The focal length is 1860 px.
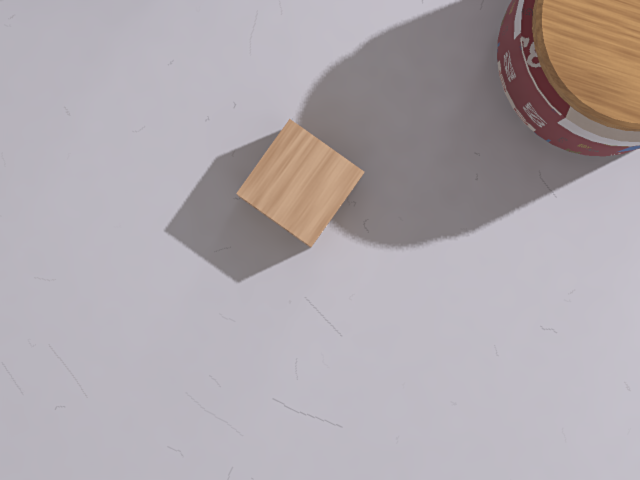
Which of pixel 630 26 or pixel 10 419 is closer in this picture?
pixel 630 26

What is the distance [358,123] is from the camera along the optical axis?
0.813 meters

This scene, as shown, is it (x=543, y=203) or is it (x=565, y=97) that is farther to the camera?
(x=543, y=203)

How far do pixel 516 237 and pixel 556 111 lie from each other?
4.05 inches

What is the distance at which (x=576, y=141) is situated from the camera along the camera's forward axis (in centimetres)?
76.3

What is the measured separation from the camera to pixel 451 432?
0.811m

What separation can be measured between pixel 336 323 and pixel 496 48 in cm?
13.9

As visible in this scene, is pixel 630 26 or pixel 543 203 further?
pixel 543 203

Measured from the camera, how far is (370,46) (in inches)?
32.03

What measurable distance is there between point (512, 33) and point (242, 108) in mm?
131

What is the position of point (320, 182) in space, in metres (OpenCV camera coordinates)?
(0.000, -0.024, 0.774)

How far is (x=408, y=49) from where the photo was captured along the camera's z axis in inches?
32.03

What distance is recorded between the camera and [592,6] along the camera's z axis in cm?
70.0

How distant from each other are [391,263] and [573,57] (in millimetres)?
152

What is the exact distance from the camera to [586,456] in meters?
0.811

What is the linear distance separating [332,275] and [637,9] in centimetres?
19.0

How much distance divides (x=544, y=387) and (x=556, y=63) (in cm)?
17.3

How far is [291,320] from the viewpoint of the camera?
81.1 centimetres

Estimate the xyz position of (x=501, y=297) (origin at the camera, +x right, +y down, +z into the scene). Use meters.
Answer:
(0.079, 0.025, 0.812)

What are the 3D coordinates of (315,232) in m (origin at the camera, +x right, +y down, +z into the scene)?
(-0.002, -0.003, 0.773)

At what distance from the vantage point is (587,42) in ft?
2.295
